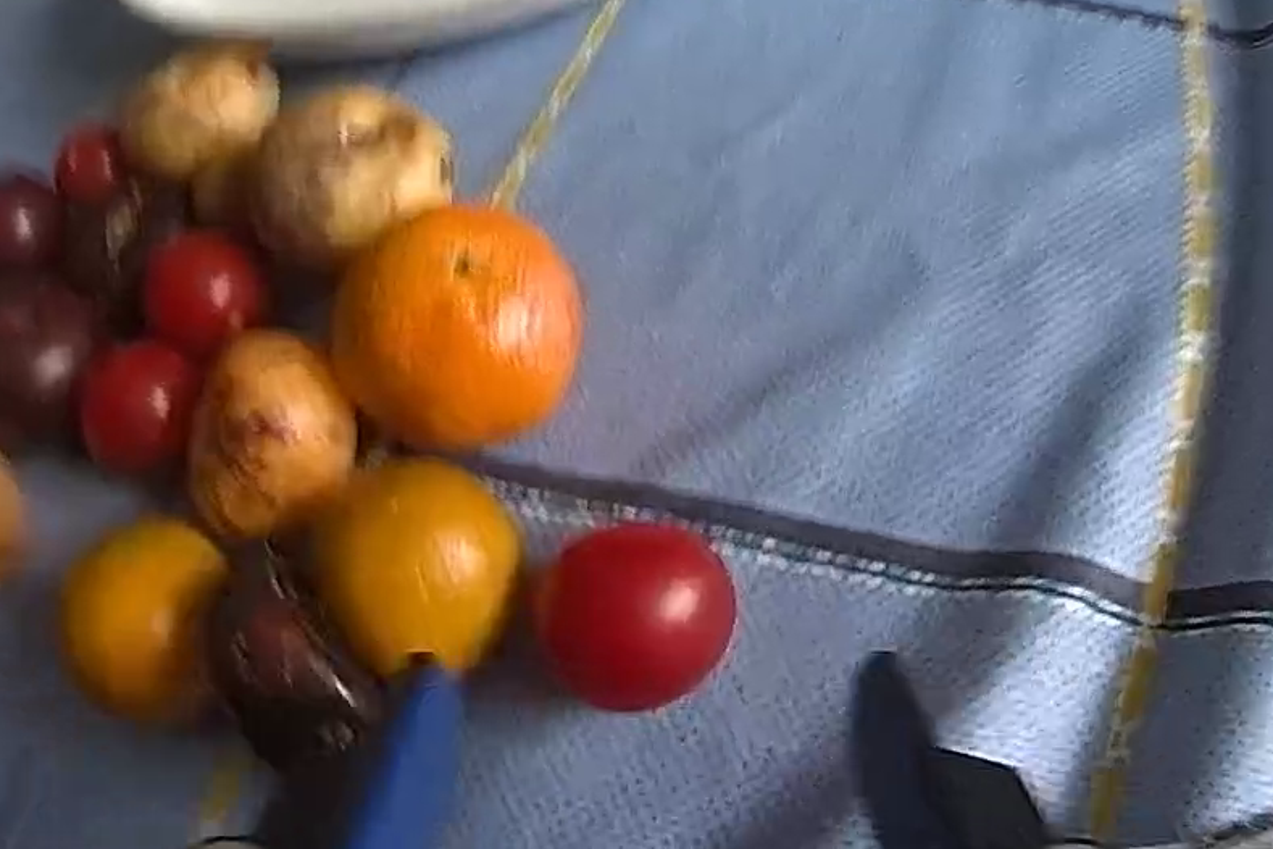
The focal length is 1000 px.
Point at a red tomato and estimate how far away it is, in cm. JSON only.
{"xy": [638, 596], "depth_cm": 15.0}
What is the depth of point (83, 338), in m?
0.20
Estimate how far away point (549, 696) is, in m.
0.17
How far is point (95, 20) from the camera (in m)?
0.31
